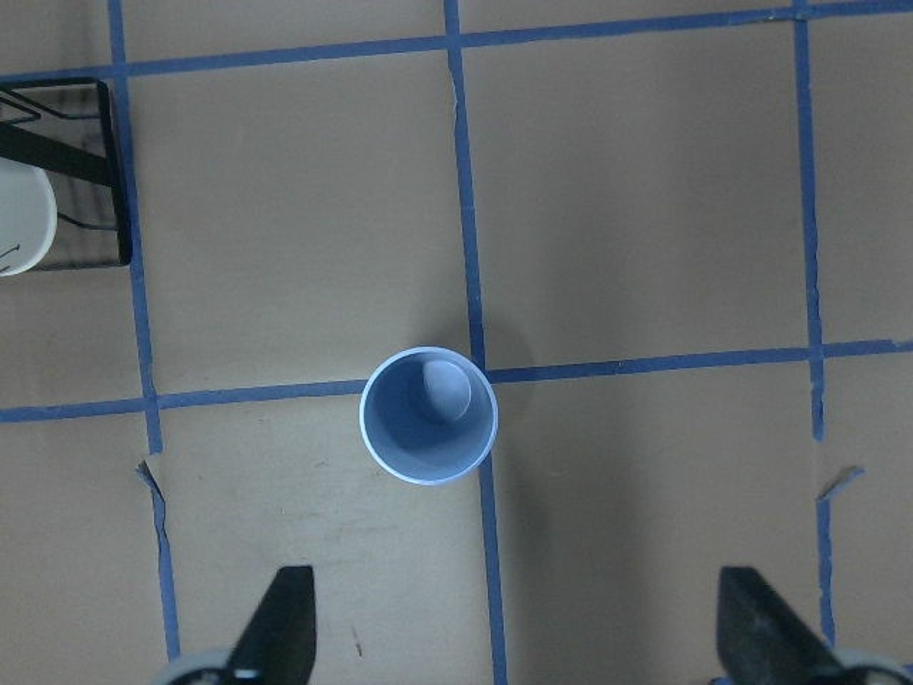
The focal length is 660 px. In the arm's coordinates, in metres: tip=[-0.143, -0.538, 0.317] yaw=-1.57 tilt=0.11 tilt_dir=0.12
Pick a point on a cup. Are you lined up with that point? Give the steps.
Cup: at (430, 406)
Where the gripper would land: (490, 443)
Gap right in the picture: about -0.042 m
Gap up in the picture: about 0.013 m
Picture right, in the arm's axes = (cos(yaw), sin(yaw)) = (cos(-1.57), sin(-1.57)) = (0.001, -1.000)
Picture up, in the arm's axes = (-sin(yaw), cos(yaw)) = (1.000, 0.001)
Move = gap right * picture right + gap up * picture up = -0.042 * (0.001, -1.000) + 0.013 * (1.000, 0.001) = (0.013, 0.042) m
Target = tip + move = (-0.143, -0.538) + (0.013, 0.042) = (-0.130, -0.496) m
Length of the move = sqrt(0.013^2 + 0.042^2) = 0.044 m
Lined up (within 0.02 m)? 0.044 >= 0.02, so no
